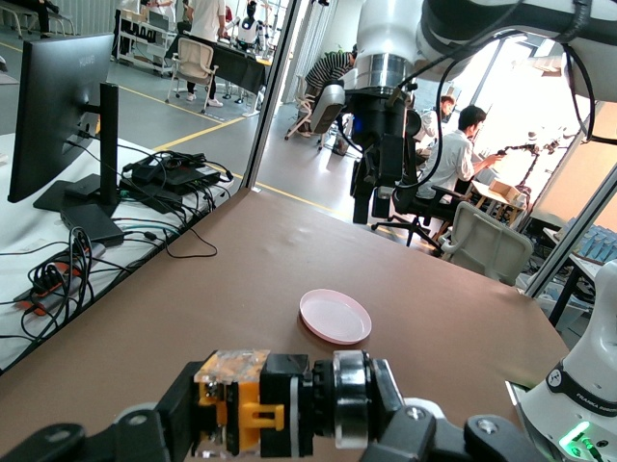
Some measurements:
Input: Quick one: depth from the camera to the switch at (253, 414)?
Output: I'd estimate 125 millimeters.
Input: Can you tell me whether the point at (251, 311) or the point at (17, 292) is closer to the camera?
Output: The point at (17, 292) is the nearer one.
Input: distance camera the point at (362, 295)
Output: It's about 1118 millimeters away.
